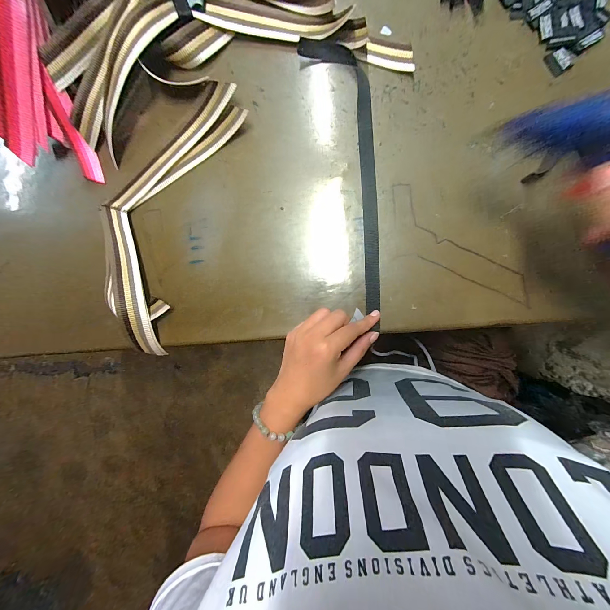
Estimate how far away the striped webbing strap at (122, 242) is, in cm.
31.7
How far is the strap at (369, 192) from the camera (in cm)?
29.9
